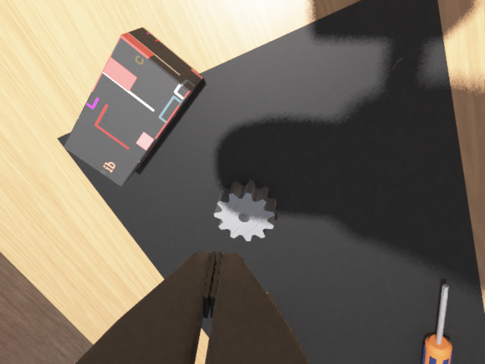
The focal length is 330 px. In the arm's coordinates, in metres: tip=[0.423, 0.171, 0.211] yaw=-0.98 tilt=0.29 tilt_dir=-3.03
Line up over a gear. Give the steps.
Gear: at (248, 205)
Spot straight below the gripper: (254, 137)
Gap right in the image ≈ -0.001 m
Gap up in the image ≈ -0.044 m
Image right, in the arm's axes = (cos(yaw), sin(yaw)) = (cos(-0.98), sin(-0.98)) = (0.557, -0.830)
Image up, in the arm's axes = (-sin(yaw), cos(yaw)) = (0.830, 0.557)
Move = gap right × image right + gap up × image up = -0.001 × (0.557, -0.830) + (-0.044) × (0.830, 0.557) = (-0.037, -0.024) m
Goal = tip + move = (0.423, 0.171) + (-0.037, -0.024) = (0.386, 0.147) m
Distance to move = √((-0.037)² + (-0.024)²) = 0.044 m
Lined up already (within 0.02 m)? 0.044 ≥ 0.02, so no
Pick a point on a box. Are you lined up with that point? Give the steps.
Box: at (131, 105)
Spot straight below the gripper: (254, 137)
Gap right in the image ≈ -0.069 m
Gap up in the image ≈ 0.026 m
Image right, in the arm's axes = (cos(yaw), sin(yaw)) = (cos(-0.98), sin(-0.98)) = (0.557, -0.830)
Image up, in the arm's axes = (-sin(yaw), cos(yaw)) = (0.830, 0.557)
Move = gap right × image right + gap up × image up = -0.069 × (0.557, -0.830) + 0.026 × (0.830, 0.557) = (-0.017, 0.072) m
Goal = tip + move = (0.423, 0.171) + (-0.017, 0.072) = (0.406, 0.243) m
Distance to move = √((-0.017)² + 0.072²) = 0.074 m
Lined up (within 0.02 m)? 0.074 ≥ 0.02, so no
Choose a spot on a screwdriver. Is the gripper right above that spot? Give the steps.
Screwdriver: at (438, 343)
Spot straight below the gripper: (254, 137)
Gap right in the image ≈ 0.165 m
Gap up in the image ≈ -0.169 m
Image right, in the arm's axes = (cos(yaw), sin(yaw)) = (cos(-0.98), sin(-0.98)) = (0.557, -0.830)
Image up, in the arm's axes = (-sin(yaw), cos(yaw)) = (0.830, 0.557)
Move = gap right × image right + gap up × image up = 0.165 × (0.557, -0.830) + (-0.169) × (0.830, 0.557) = (-0.048, -0.231) m
Goal = tip + move = (0.423, 0.171) + (-0.048, -0.231) = (0.375, -0.060) m
Distance to move = √((-0.048)² + (-0.231)²) = 0.236 m
Lined up (within 0.02 m)? 0.236 ≥ 0.02, so no
